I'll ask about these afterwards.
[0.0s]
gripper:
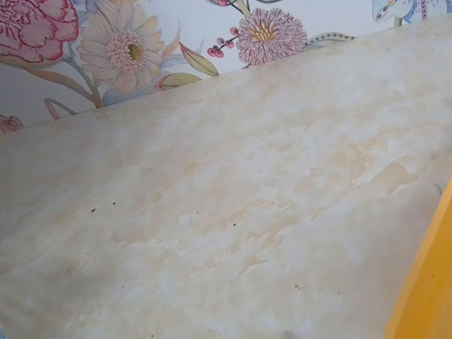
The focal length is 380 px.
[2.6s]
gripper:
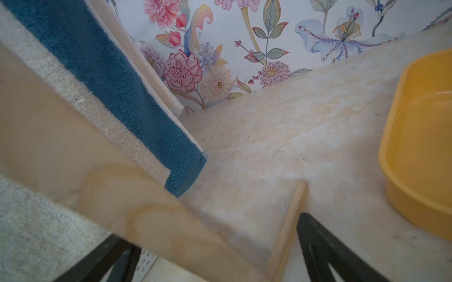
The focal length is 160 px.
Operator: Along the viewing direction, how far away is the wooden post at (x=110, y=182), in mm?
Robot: Somewhere near 60 millimetres.
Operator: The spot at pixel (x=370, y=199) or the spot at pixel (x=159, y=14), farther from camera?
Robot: The spot at pixel (x=159, y=14) is farther.
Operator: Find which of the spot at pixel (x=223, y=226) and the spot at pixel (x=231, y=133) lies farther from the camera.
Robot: The spot at pixel (x=231, y=133) is more distant.
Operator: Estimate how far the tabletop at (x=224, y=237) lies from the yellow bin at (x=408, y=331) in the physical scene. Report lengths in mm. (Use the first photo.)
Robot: 199 millimetres or so.
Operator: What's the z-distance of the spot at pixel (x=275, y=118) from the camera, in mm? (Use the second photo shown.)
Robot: Maybe 390 millimetres.
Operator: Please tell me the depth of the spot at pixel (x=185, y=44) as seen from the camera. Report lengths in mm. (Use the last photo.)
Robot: About 490 millimetres from the camera.
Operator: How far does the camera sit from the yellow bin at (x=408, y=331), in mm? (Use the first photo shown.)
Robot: It's about 204 millimetres away.
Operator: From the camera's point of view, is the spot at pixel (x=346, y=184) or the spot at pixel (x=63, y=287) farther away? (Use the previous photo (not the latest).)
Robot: Farther: the spot at pixel (x=63, y=287)
